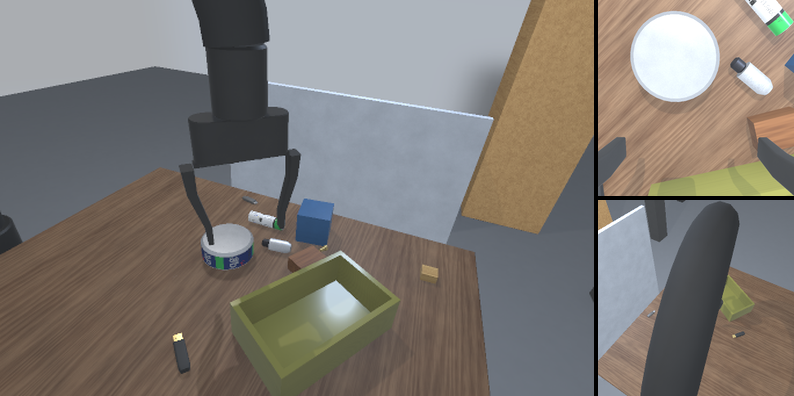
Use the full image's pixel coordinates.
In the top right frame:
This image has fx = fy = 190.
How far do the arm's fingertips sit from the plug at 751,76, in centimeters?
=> 10.4 centimeters
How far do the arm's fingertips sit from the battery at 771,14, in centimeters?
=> 15.1 centimeters
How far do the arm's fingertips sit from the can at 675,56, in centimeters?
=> 8.6 centimeters
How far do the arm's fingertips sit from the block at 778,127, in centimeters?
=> 11.3 centimeters
